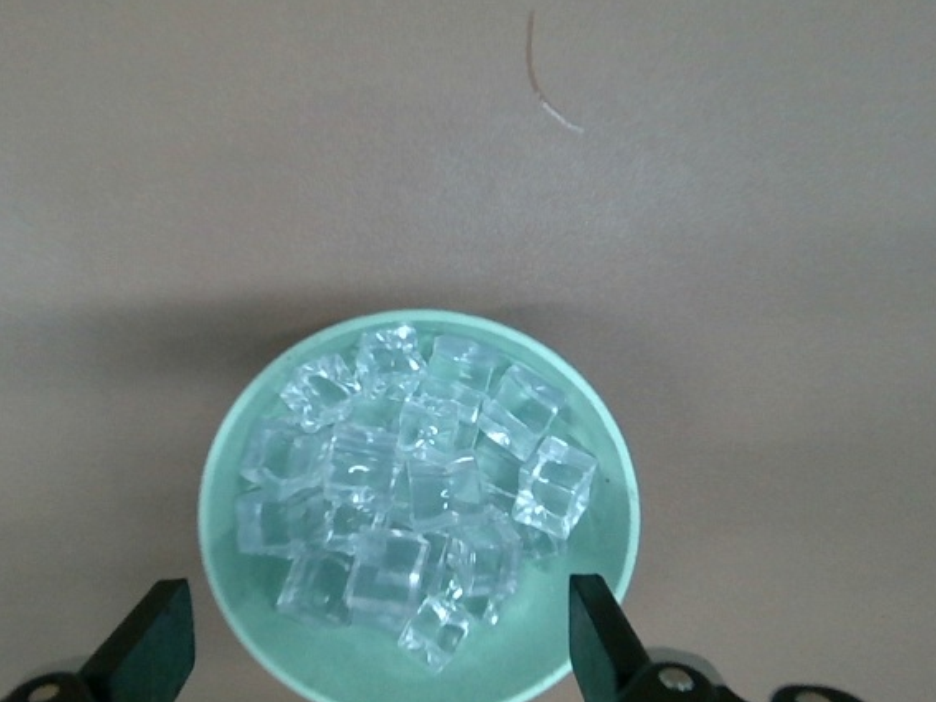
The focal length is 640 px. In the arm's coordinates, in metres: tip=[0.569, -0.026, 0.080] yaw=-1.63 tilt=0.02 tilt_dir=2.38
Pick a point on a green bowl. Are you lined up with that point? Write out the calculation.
Green bowl: at (350, 671)
Going straight down, the gripper lands at: (391, 512)
Offset right in the picture ≈ -0.015 m
Offset up in the picture ≈ -0.053 m
Picture right, in the arm's axes = (cos(yaw), sin(yaw)) = (cos(-1.63), sin(-1.63)) = (-0.059, -0.998)
Picture up, in the arm's axes = (-sin(yaw), cos(yaw)) = (0.998, -0.059)
Move = offset right × picture right + offset up × picture up = -0.015 × (-0.059, -0.998) + (-0.053) × (0.998, -0.059) = (-0.052, 0.018) m
Target = tip + move = (0.569, -0.026) + (-0.052, 0.018) = (0.517, -0.008) m
Length of the move = √((-0.052)² + 0.018²) = 0.055 m
Lined up (within 0.02 m)? 0.055 ≥ 0.02, so no
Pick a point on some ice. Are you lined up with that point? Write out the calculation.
Ice: at (557, 476)
Going straight down, the gripper lands at: (391, 512)
Offset right in the picture ≈ 0.054 m
Offset up in the picture ≈ 0.012 m
Picture right, in the arm's axes = (cos(yaw), sin(yaw)) = (cos(-1.63), sin(-1.63)) = (-0.059, -0.998)
Picture up, in the arm's axes = (-sin(yaw), cos(yaw)) = (0.998, -0.059)
Move = offset right × picture right + offset up × picture up = 0.054 × (-0.059, -0.998) + 0.012 × (0.998, -0.059) = (0.009, -0.055) m
Target = tip + move = (0.569, -0.026) + (0.009, -0.055) = (0.578, -0.081) m
Length of the move = √(0.009² + (-0.055)²) = 0.056 m
Lined up (within 0.02 m)? 0.056 ≥ 0.02, so no
